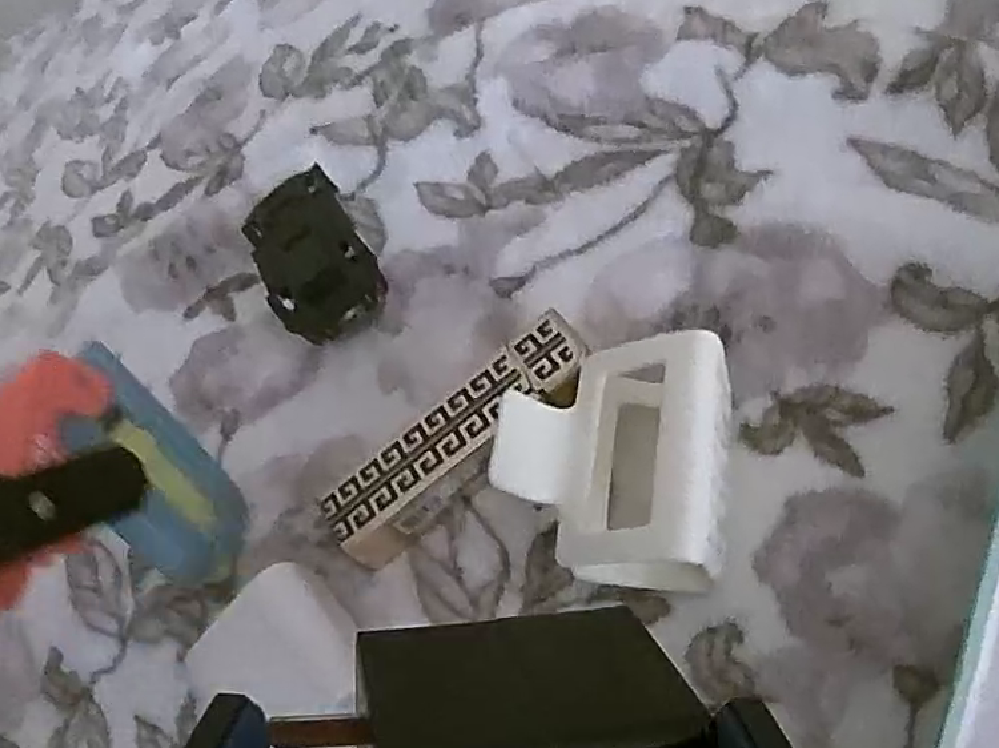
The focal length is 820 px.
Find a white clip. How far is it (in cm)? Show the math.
Position in the image: (630, 469)
Opposite edges: (493, 449), (725, 463)
Size in pixels = sqrt((725 - 493)**2 + (463 - 449)**2) = 232 px
Physical size ~ 5.0 cm
Depth = focal length * physical size / size in pixels = 820 * 5.0 / 232 = 17.7 cm
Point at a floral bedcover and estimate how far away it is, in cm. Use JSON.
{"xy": [830, 96], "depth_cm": 20.0}
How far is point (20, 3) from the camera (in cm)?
64.3
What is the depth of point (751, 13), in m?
0.231
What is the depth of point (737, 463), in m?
0.184
